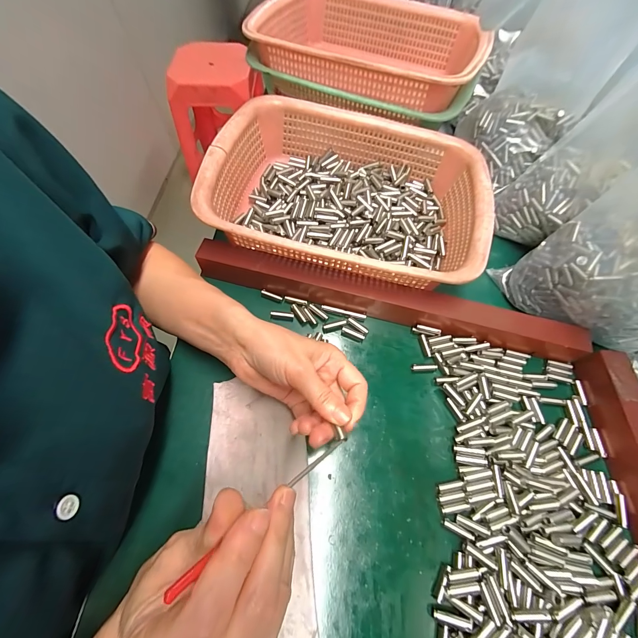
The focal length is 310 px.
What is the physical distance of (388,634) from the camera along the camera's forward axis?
0.734ft

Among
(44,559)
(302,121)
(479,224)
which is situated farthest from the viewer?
(302,121)

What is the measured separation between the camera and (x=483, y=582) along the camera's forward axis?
0.748 feet

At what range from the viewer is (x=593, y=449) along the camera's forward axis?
28.4 cm

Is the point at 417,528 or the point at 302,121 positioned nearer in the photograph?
the point at 417,528

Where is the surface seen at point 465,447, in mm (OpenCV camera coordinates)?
(131, 114, 277)

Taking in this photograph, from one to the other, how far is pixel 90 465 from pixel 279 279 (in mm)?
230

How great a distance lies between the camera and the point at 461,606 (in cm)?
22.4

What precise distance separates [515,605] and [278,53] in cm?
58.6

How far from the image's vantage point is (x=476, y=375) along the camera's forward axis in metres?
0.305

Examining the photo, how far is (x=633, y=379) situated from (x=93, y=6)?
1.904 metres

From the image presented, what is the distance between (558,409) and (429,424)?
0.131m

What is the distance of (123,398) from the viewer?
18.3 centimetres

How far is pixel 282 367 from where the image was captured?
229mm

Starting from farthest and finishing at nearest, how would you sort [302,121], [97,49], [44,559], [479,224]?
[97,49] → [302,121] → [479,224] → [44,559]

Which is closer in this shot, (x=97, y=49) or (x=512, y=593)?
(x=512, y=593)

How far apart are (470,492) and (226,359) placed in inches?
9.10

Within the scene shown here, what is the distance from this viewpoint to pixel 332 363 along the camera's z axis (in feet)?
0.827

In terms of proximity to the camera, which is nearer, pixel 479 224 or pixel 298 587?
pixel 298 587

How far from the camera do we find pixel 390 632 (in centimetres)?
22.5

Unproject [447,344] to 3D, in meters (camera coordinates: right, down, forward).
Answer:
(0.132, 0.026, 0.317)

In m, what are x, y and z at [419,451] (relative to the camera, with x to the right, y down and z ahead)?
(0.091, 0.120, 0.281)

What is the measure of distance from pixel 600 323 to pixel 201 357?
38.2 cm
